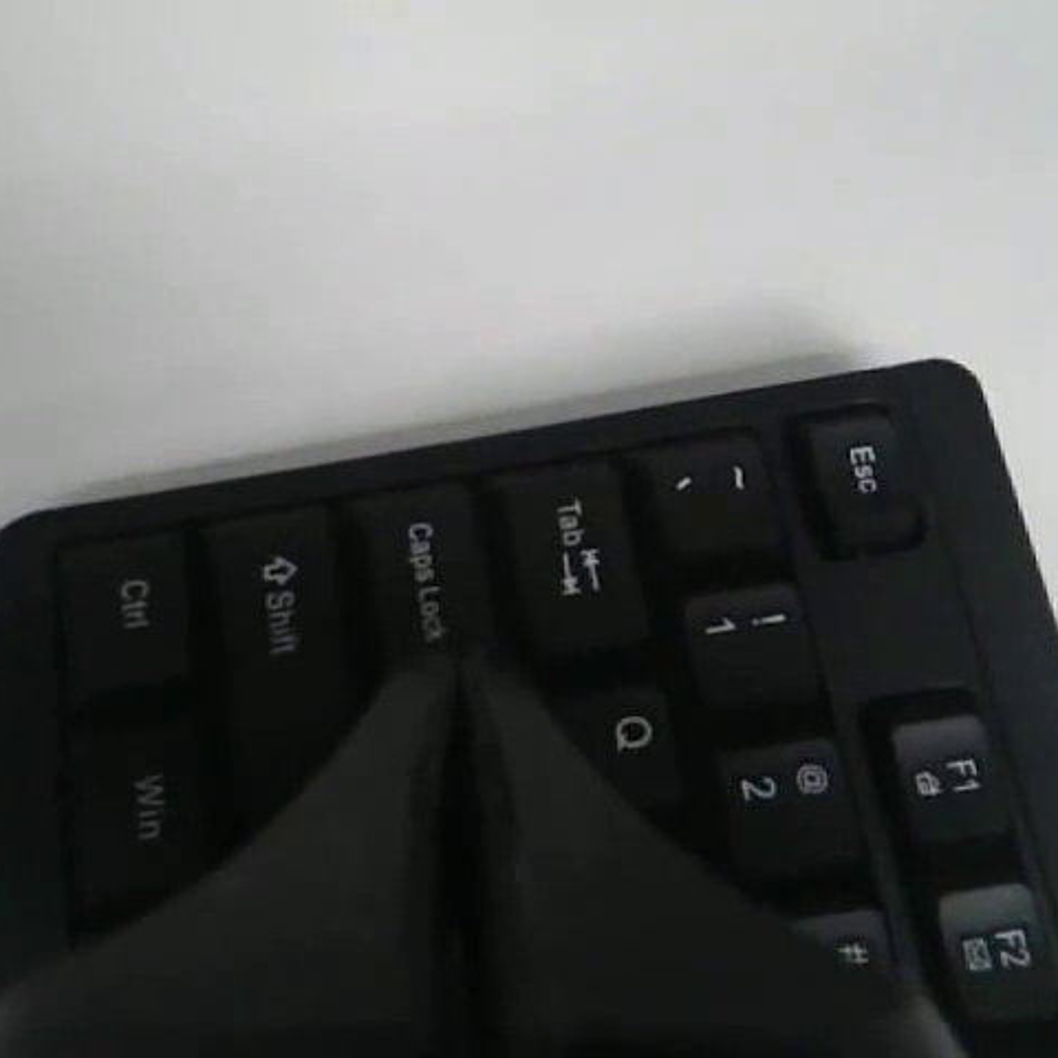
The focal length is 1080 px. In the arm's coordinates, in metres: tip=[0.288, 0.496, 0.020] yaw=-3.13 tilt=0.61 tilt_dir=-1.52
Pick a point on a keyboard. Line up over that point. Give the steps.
Keyboard: pixel (770, 600)
Going straight down, the gripper lands at: (456, 782)
Gap right in the picture ≈ 0.038 m
Gap up in the picture ≈ 0.024 m
Picture right, in the arm's axes = (cos(yaw), sin(yaw)) = (cos(-3.13), sin(-3.13)) = (-1.000, -0.012)
Picture up, in the arm's axes = (-sin(yaw), cos(yaw)) = (0.012, -1.000)
Move = gap right × picture right + gap up × picture up = 0.038 × (-1.000, -0.012) + 0.024 × (0.012, -1.000) = (-0.038, -0.024) m
New position = tip + move = (0.288, 0.496) + (-0.038, -0.024) = (0.250, 0.472) m
Distance to move = √((-0.038)² + (-0.024)²) = 0.045 m
Lined up before moving (within 0.02 m)? 0.045 ≥ 0.02, so no
